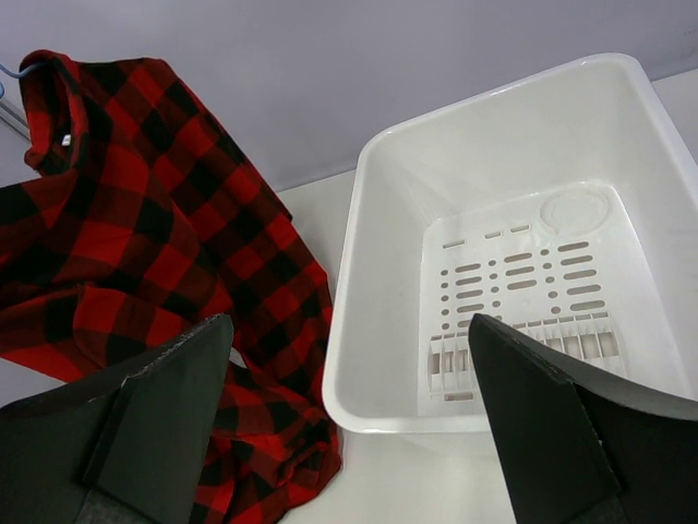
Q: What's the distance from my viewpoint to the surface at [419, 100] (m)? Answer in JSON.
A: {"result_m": 0.684}
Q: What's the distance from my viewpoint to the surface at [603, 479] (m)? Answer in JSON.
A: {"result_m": 0.070}
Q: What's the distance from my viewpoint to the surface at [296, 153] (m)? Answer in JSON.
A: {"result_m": 0.815}
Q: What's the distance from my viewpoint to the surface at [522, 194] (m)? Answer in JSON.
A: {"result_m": 0.529}
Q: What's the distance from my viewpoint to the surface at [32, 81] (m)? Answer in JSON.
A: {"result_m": 0.378}
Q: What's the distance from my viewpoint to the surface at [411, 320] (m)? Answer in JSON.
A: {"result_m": 0.481}
